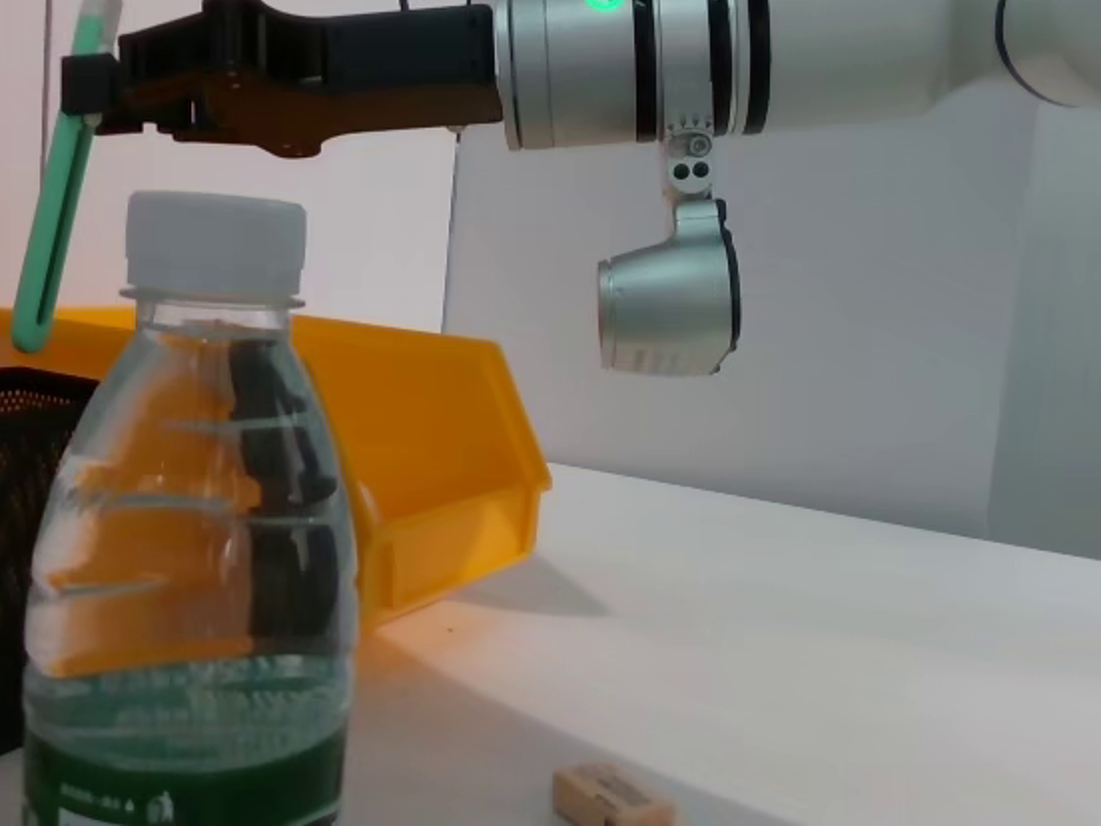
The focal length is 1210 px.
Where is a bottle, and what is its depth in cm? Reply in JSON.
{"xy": [194, 615], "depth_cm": 20.4}
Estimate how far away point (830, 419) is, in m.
0.830
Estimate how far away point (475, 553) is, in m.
0.506
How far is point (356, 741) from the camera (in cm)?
41.0
